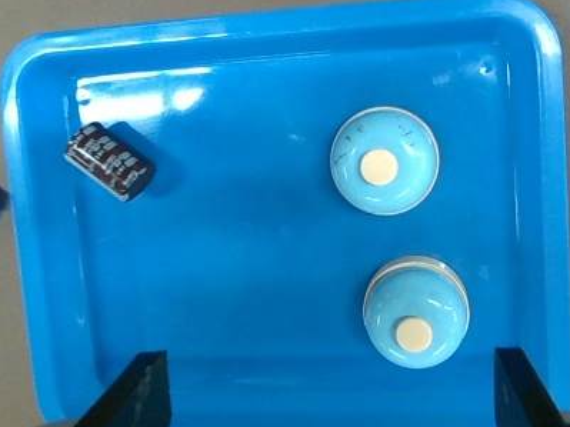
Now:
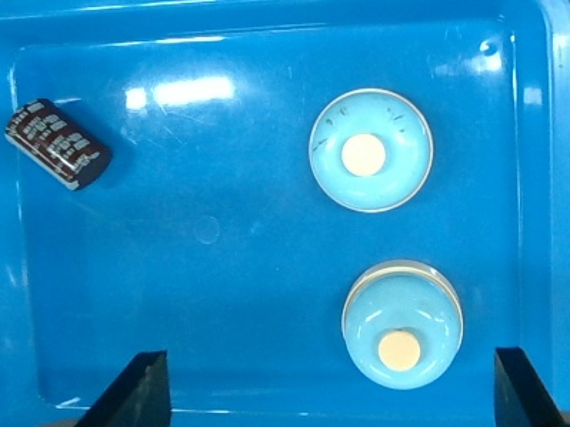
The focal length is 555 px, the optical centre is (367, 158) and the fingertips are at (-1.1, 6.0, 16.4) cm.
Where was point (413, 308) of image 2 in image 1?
[425, 298]
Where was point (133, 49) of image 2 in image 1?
[173, 75]
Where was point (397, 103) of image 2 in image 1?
[407, 120]
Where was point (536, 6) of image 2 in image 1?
[526, 34]
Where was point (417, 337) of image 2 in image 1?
[429, 323]
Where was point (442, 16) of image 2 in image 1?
[445, 41]
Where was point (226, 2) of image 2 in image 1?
[256, 35]
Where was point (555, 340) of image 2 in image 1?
[549, 326]
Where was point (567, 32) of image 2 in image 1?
[554, 55]
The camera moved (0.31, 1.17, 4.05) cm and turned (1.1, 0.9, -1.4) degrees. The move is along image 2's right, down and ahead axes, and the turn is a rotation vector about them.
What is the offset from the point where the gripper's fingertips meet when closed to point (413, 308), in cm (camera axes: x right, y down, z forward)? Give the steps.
Same point in image 1: (425, 298)
Lens distortion: small
Without the rotation = (425, 298) rotated by (-1.1, -0.9, 1.4) degrees = (413, 310)
Disparity in y = 310 − 308 = 2 px, too small to triangulate
Estimated depth ≈ 26.6 cm
Right of the camera = (x − centre x) × depth ÷ focal length = (413 − 367) × 26.6 ÷ 555 = 2.2 cm
Down from the camera = (y − centre y) × depth ÷ focal length = (308 − 158) × 26.6 ÷ 555 = 7.2 cm
Offset = (right, down, depth) − fingertips = (2.2, 7.2, 26.6) − (-1.1, 6.0, 16.4) = (3.3, 1.2, 10.2) cm
Would the fingertips close on that exact spot? no
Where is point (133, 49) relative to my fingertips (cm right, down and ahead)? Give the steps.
Same point in image 1: (173, 75)
Lens distortion: small
Without the rotation = (173, 75) rotated by (-1.1, -0.9, 1.4) degrees = (166, 81)
Disparity in x = 166 − 133 = 33 px
Pixels from centre = 166 − 367 = -201 px
Depth = (focal length × move right − pixels from centre × move ahead) ÷ disparity = (555 × 0.31 − (-201) × 4.05) ÷ 33 = (172.05 − (-814.05)) ÷ 33 = 986.1 ÷ 33 = 29.9 cm
Right of the camera = (x − centre x) × depth ÷ focal length = (133 − 367) × 29.9 ÷ 555 = -12.6 cm
Down from the camera = (y − centre y) × depth ÷ focal length = (49 − 158) × 29.9 ÷ 555 = -5.9 cm
Offset = (right, down, depth) − fingertips = (-12.6, -5.9, 29.9) − (-1.1, 6.0, 16.4) = (-11.5, -11.9, 13.5) cm
Would the fingertips close on that exact spot? no
